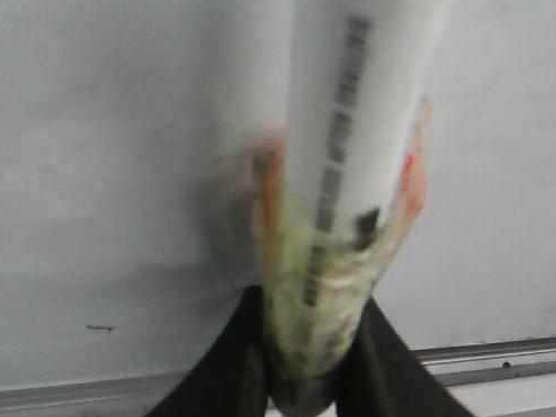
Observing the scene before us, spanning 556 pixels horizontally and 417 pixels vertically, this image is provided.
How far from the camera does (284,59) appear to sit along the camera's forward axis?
0.08 metres

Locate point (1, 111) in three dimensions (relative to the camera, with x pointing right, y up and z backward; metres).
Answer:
(-0.038, 0.014, -0.079)

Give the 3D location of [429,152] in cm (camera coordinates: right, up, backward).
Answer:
(2.8, 1.0, -10.2)

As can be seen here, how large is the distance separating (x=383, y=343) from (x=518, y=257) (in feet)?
0.22

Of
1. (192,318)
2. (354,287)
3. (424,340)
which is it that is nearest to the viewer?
(354,287)

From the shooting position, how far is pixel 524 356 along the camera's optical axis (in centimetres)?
18.8

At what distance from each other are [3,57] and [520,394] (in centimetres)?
23.2

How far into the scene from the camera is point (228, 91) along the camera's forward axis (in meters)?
0.08

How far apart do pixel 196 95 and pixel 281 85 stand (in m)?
0.01

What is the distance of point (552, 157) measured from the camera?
11.0 cm

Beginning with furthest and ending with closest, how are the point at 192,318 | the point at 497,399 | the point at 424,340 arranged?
the point at 497,399
the point at 424,340
the point at 192,318

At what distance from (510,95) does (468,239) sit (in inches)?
1.71

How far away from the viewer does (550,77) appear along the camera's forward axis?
0.09 meters

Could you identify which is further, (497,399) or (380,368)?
(497,399)

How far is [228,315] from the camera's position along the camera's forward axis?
5.28 inches

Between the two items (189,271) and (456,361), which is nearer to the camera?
(189,271)

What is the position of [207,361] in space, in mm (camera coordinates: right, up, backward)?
(-10, -23, -85)

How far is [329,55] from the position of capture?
0.195 feet

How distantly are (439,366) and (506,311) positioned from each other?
0.03m

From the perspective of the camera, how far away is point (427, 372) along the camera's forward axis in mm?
83

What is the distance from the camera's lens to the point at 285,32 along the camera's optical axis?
76 mm

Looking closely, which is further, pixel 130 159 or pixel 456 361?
pixel 456 361

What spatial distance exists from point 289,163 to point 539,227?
0.08m
